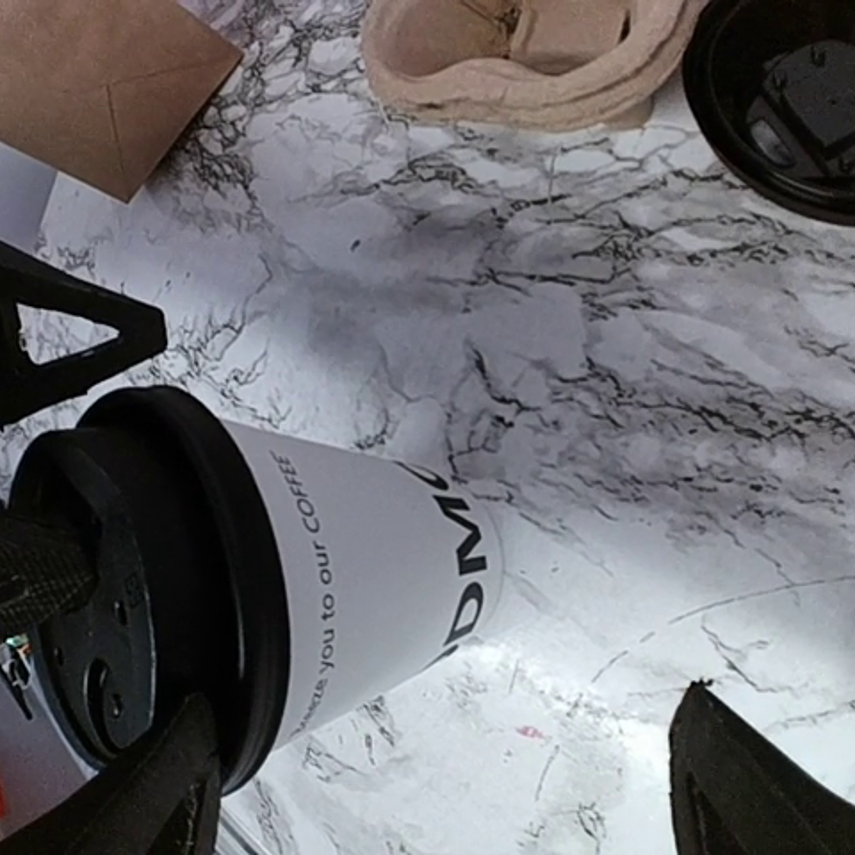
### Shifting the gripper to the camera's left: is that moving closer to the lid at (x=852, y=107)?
No

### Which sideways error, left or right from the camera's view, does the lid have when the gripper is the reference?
Right

